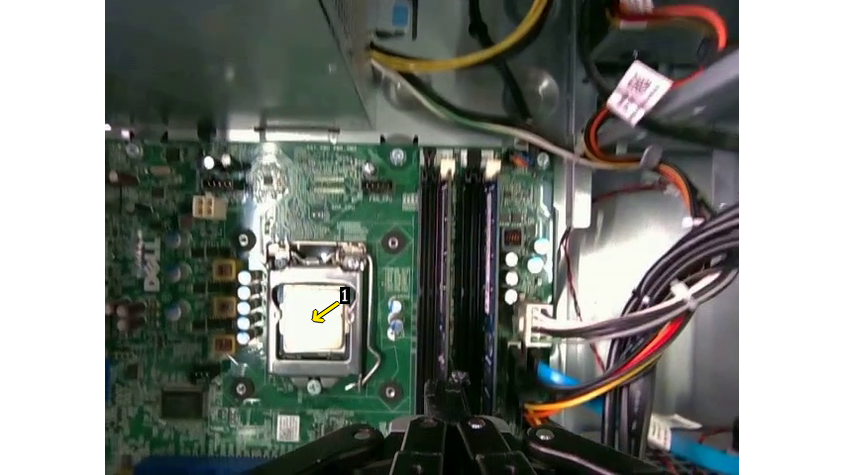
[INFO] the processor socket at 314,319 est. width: 3.2 centimetres.
